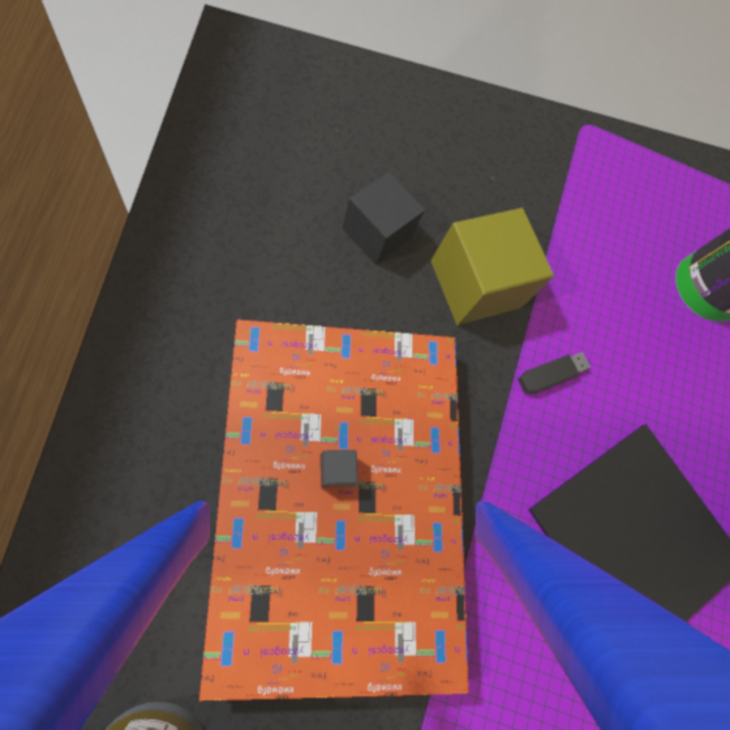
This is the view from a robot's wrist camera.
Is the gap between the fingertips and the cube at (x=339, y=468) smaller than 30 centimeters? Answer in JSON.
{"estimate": true}
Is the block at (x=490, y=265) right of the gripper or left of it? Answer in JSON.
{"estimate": "right"}
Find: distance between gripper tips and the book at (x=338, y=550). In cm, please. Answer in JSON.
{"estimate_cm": 15.3}
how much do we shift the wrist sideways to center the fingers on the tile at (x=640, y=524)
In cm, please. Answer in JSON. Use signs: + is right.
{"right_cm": 18.9}
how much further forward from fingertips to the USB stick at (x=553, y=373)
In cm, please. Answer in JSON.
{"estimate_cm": 21.4}
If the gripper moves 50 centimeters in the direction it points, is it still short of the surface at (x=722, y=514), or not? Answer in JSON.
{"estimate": false}
